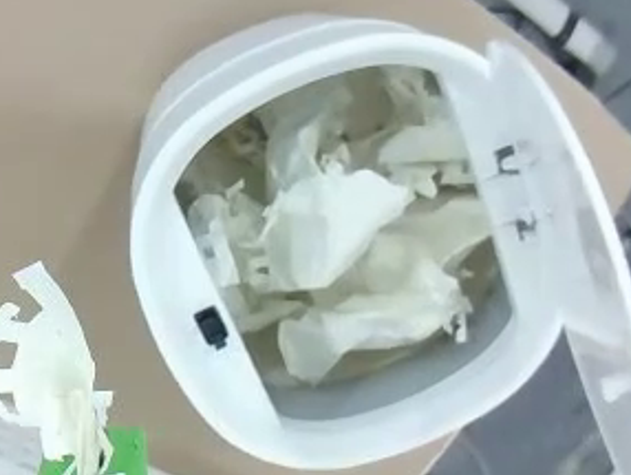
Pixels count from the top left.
**Work out how far point 82,248 is from the camera's viewpoint. Measure in centimeters.**
In camera coordinates, point 82,248 has a depth of 35.8 cm.

**What's the difference between how far point 287,381 is and how far the white round bin at pixel 197,330 is from the camera? Measure in centimeters.**
Point 287,381 is more remote from the camera than the white round bin at pixel 197,330 by 4.1 cm.

**camera to point 490,80 distance pls
Measure in centimeters.**
The estimated depth of point 490,80 from the camera is 23.0 cm.

